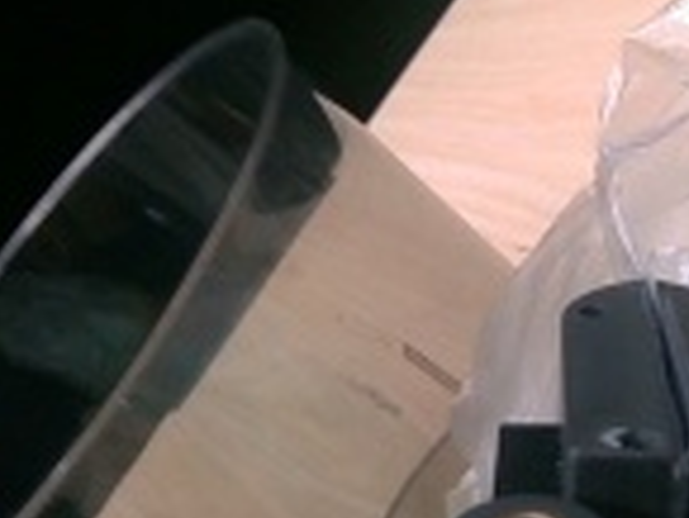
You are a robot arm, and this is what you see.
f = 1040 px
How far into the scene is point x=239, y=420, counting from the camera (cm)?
18.9cm
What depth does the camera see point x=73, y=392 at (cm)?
32.3cm
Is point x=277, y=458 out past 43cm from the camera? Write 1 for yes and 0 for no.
0
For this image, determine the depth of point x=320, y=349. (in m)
0.198m
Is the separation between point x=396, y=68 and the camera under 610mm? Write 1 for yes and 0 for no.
0
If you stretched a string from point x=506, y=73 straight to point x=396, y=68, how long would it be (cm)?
71.2cm
